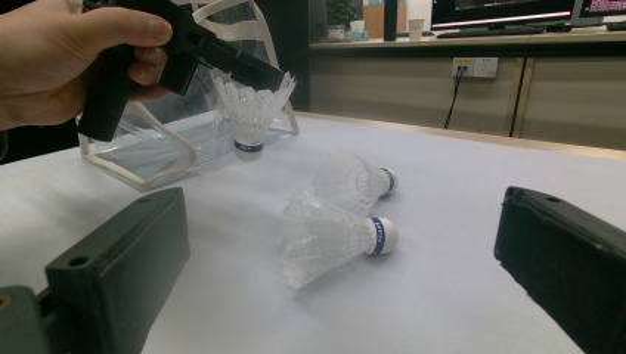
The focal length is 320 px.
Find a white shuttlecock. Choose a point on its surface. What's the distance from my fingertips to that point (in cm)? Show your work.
Where the fingertips would meet: at (337, 201), depth ≈ 11.2 cm
White shuttlecock: at (329, 235), depth ≈ 19.0 cm
Forward = object depth − fingertip depth = 19.0 − 11.2 = 7.8 cm
Right of the fingertips ≈ 0.2 cm
Down from the fingertips ≈ 2.6 cm
Straight-line distance = √(forward² + right² + down²) = √(7.8² + 0.2² + 2.6²) = 8.2 cm
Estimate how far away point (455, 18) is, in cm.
167.6
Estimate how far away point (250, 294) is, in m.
0.20
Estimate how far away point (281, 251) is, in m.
0.24
